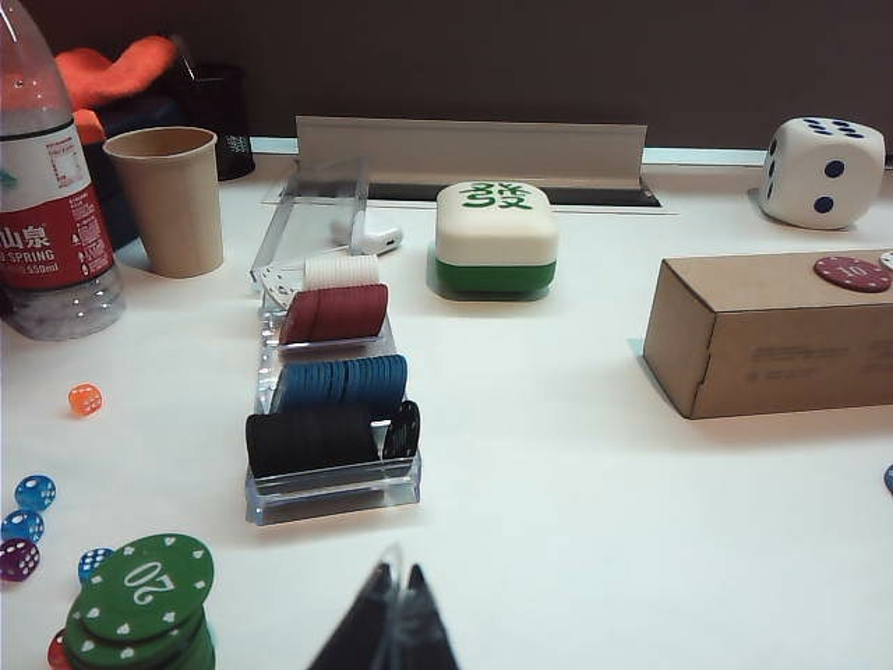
Measured sideways from the fingers, the position of the white-and-green case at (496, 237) is 0.031 m to the right.
The gap between the jaw tips and the paper cup is about 0.412 m.
Ignoring sideways offset, the chip rack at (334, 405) is ahead of the fingertips along the tool axis by 0.178 m.
The left/right gap between the gripper fingers and the dark red chip measures 0.220 m to the right.
